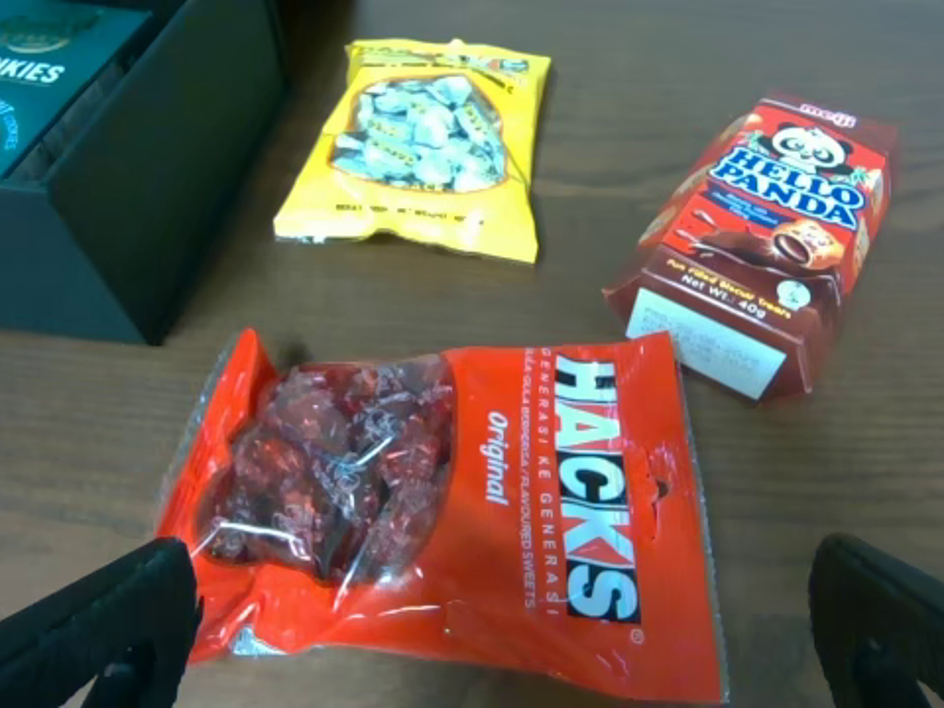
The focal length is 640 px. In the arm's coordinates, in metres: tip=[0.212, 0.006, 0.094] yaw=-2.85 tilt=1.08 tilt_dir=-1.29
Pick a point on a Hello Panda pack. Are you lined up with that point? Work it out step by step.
Hello Panda pack: at (760, 236)
Spot straight below the gripper: (485, 701)
Gap right in the picture: about 0.099 m
Gap up in the picture: about 0.145 m
Picture right, in the arm's axes = (cos(yaw), sin(yaw)) = (cos(-2.85), sin(-2.85)) = (-0.958, -0.287)
Picture up, in the arm's axes = (-sin(yaw), cos(yaw)) = (0.287, -0.958)
Move = gap right * picture right + gap up * picture up = 0.099 * (-0.958, -0.287) + 0.145 * (0.287, -0.958) = (-0.053, -0.167) m
New position = tip + move = (0.212, 0.006) + (-0.053, -0.167) = (0.159, -0.161) m
Distance to move = sqrt((-0.053)^2 + (-0.167)^2) = 0.175 m
Lined up (within 0.02 m)? 0.175 >= 0.02, so no
